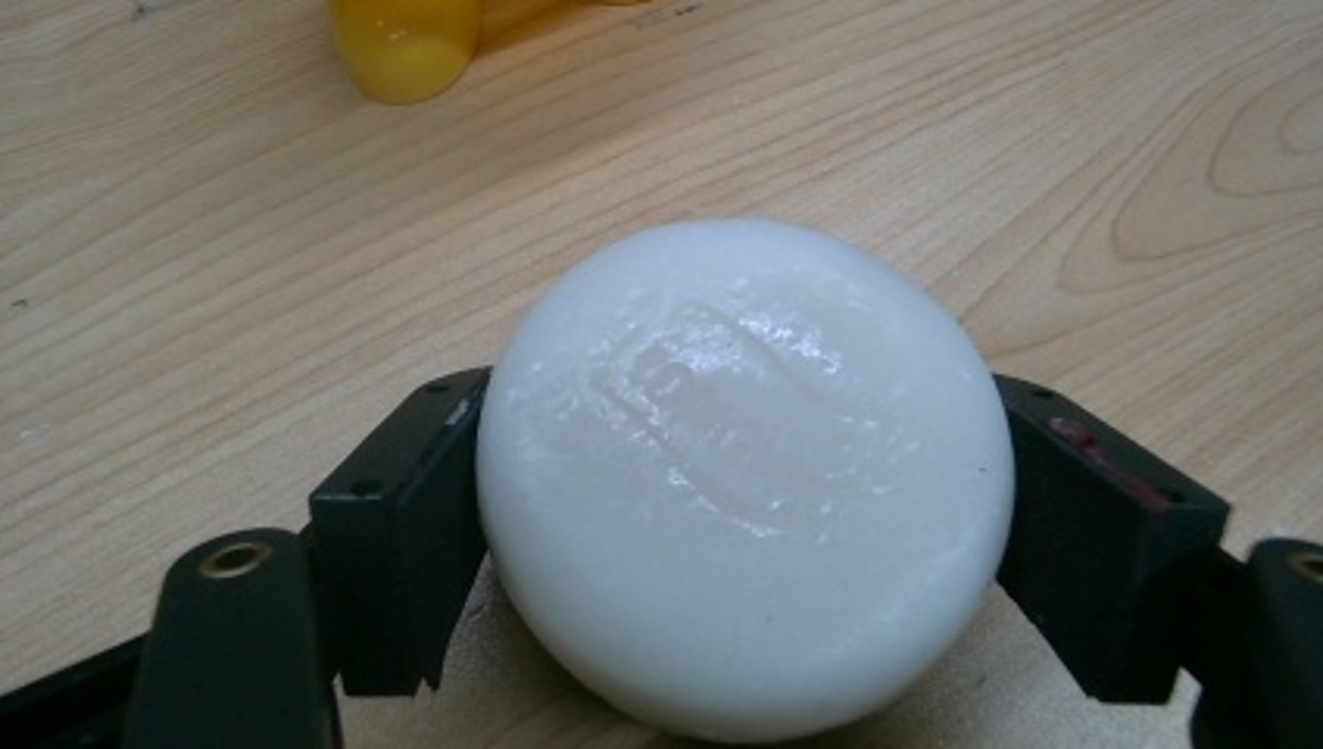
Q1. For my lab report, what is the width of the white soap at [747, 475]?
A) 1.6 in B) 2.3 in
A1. B

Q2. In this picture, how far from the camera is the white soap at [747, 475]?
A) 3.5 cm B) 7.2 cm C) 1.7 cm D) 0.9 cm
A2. B

